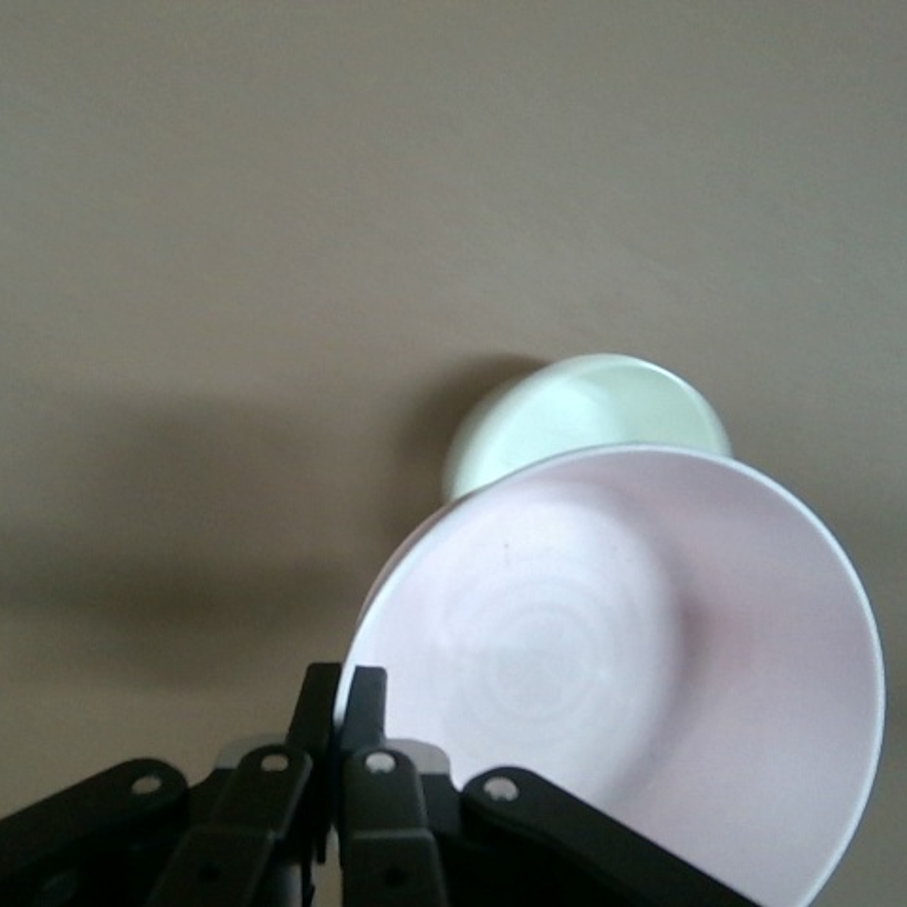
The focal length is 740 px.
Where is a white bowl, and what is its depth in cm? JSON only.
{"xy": [635, 624], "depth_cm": 18.3}
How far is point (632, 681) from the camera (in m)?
0.18
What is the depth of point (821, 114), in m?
0.33
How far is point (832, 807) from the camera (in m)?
0.15
